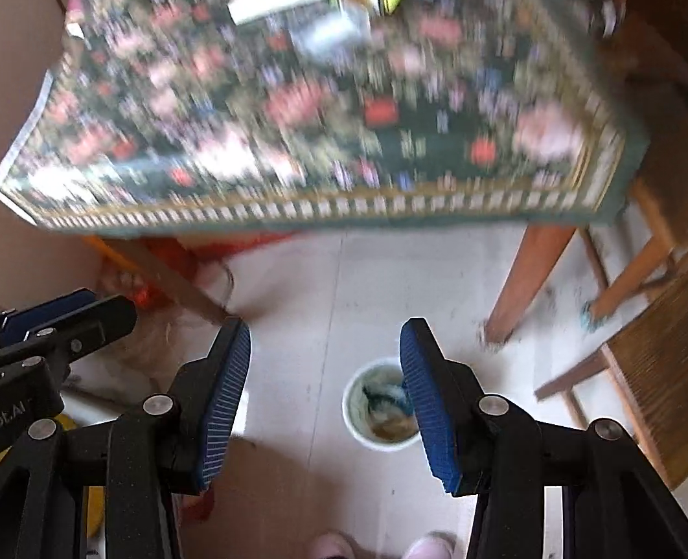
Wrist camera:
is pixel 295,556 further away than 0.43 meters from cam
Yep.
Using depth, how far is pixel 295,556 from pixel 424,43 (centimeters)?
102 centimeters.
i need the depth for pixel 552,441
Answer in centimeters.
7 centimeters.
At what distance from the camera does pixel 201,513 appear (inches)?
33 inches.
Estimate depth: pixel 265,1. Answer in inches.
16 inches.
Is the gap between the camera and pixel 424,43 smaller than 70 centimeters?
Yep.
